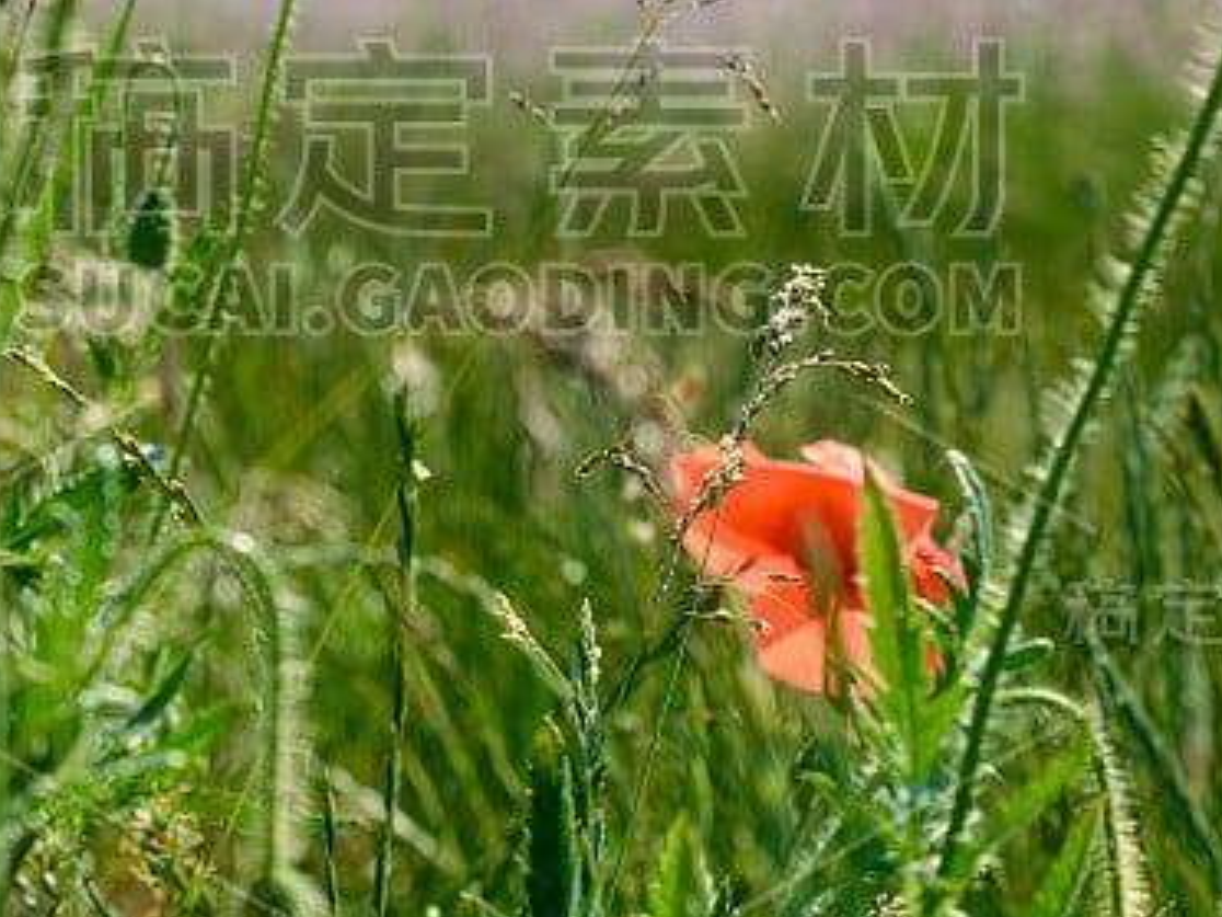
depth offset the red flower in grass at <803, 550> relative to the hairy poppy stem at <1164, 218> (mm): 205
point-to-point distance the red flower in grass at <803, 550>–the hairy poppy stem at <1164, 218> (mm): 215
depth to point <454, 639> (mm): 862
